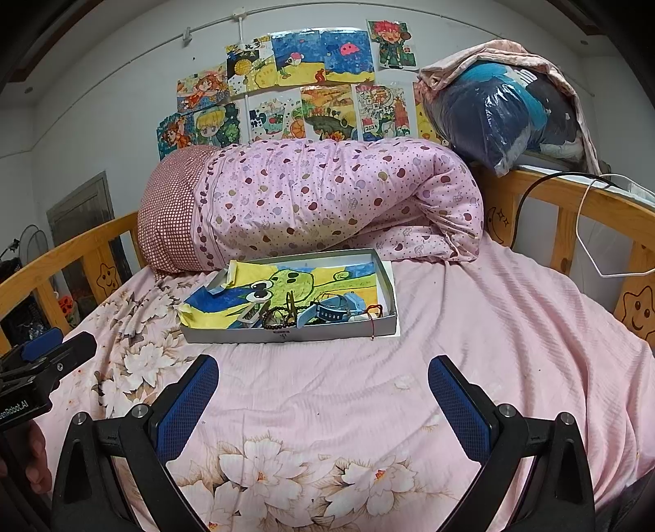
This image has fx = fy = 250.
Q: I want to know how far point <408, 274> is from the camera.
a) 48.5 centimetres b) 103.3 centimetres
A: a)
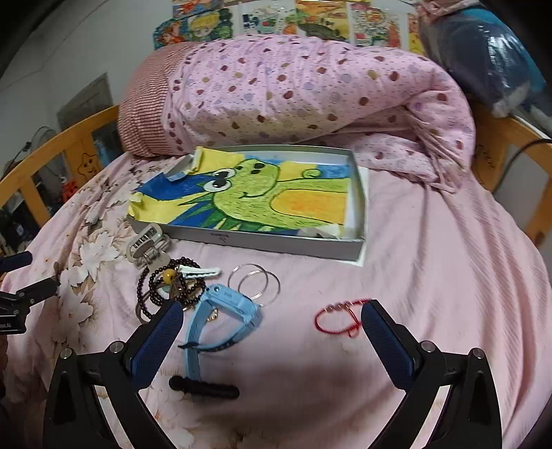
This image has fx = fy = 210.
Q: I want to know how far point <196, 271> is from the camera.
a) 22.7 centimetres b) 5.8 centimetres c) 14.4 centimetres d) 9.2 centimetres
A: a)
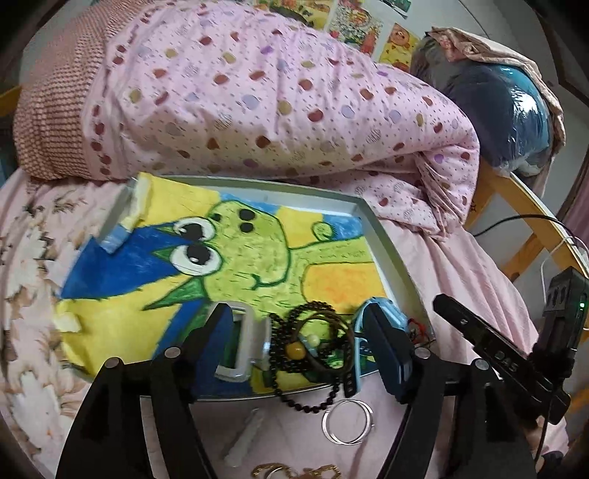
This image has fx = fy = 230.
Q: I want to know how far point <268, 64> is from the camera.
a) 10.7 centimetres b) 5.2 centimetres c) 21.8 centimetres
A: c)
